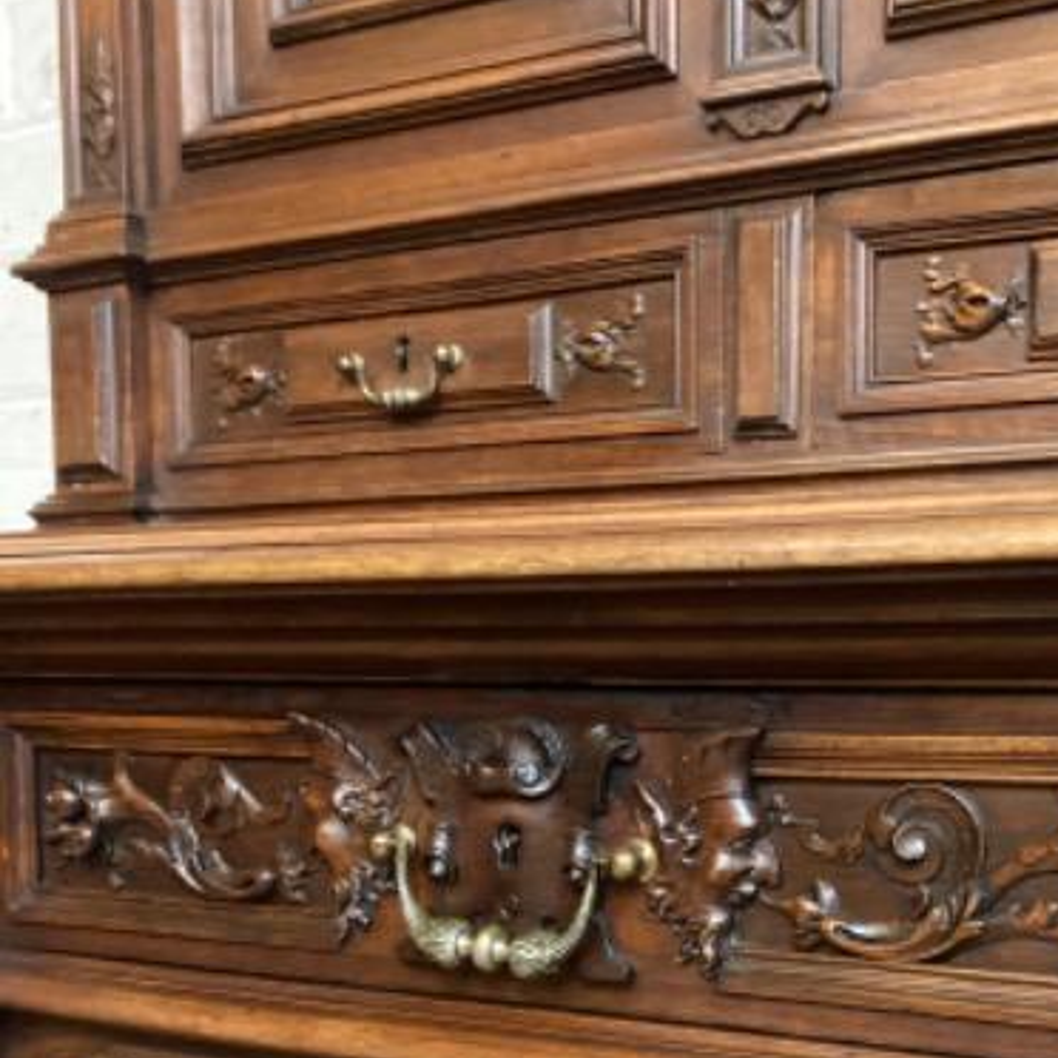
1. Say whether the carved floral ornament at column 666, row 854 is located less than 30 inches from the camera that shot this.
No
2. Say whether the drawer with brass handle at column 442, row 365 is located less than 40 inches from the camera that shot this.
No
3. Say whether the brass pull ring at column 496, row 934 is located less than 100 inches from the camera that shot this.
Yes
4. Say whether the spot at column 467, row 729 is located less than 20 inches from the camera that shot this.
No
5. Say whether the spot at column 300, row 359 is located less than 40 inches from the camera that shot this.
No
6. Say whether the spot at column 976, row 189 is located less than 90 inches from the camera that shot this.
Yes
